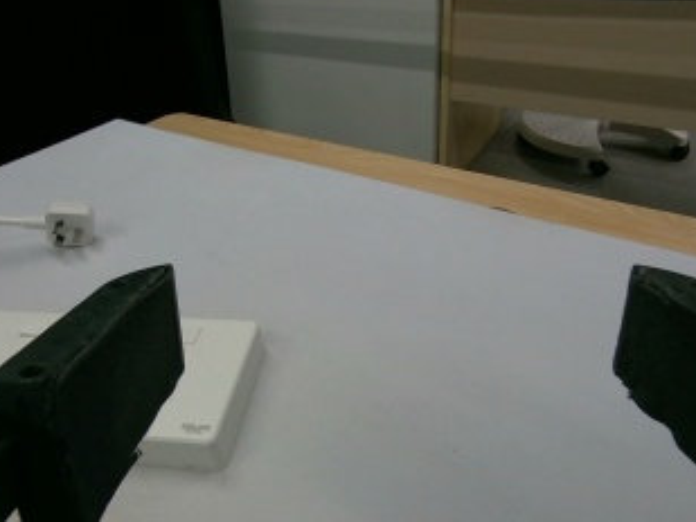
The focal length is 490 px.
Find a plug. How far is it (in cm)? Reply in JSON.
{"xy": [70, 217], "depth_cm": 40.9}
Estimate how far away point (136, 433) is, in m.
0.078
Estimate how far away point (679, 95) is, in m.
1.197
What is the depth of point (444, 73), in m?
1.445
